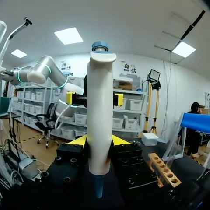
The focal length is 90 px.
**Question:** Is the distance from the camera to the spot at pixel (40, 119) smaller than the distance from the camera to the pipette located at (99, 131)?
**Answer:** no

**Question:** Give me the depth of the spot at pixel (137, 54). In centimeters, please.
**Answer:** 242 cm

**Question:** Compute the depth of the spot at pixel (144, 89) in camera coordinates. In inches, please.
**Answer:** 92 in

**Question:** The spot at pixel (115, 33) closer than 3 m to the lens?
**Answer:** yes

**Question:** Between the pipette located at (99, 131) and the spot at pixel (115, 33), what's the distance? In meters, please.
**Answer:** 2.27 m

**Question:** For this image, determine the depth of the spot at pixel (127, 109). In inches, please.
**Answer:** 81 in

